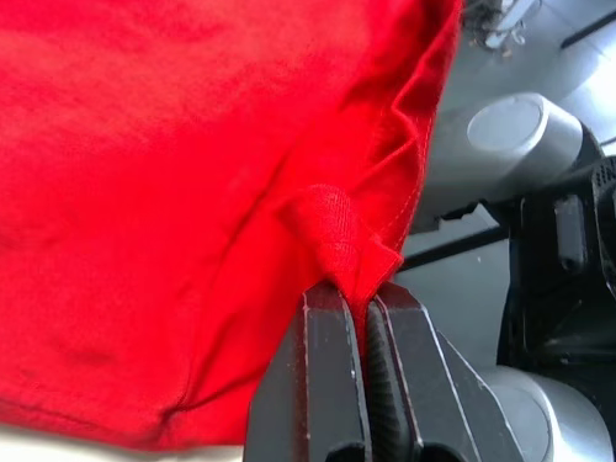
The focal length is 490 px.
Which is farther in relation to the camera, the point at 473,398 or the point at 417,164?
the point at 417,164

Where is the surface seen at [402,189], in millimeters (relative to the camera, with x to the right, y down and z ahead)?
(21, -9, 107)

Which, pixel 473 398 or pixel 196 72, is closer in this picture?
pixel 473 398

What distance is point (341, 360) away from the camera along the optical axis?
67 mm

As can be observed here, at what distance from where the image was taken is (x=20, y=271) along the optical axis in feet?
0.391

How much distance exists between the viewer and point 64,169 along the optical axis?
0.133m

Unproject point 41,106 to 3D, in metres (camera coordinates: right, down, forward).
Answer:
(-0.079, -0.037, 0.142)

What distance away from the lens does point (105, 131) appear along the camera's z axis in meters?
0.143

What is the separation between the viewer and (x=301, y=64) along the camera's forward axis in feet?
0.581

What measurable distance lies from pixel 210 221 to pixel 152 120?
0.130ft

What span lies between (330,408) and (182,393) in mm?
59

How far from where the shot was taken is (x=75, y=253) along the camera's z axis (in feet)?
0.409

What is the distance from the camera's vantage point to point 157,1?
182 millimetres

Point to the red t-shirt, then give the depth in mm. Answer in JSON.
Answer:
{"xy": [112, 168], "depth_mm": 138}

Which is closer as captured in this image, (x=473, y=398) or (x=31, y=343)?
(x=473, y=398)

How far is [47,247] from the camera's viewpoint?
124 mm

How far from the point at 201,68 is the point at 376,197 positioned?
0.091 metres
